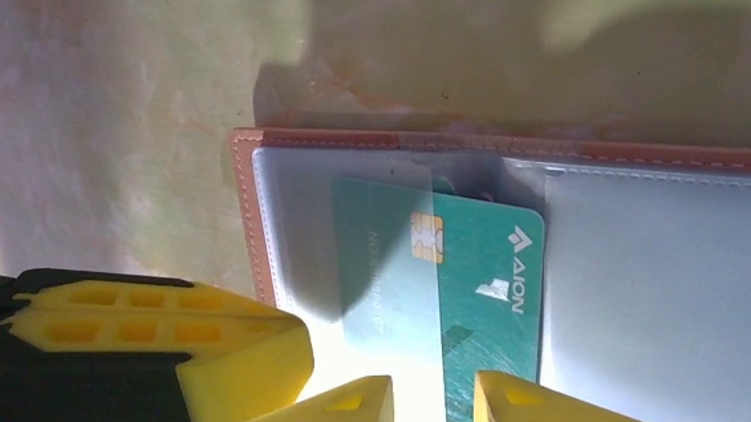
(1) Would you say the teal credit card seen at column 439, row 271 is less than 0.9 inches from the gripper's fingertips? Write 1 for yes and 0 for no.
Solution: 0
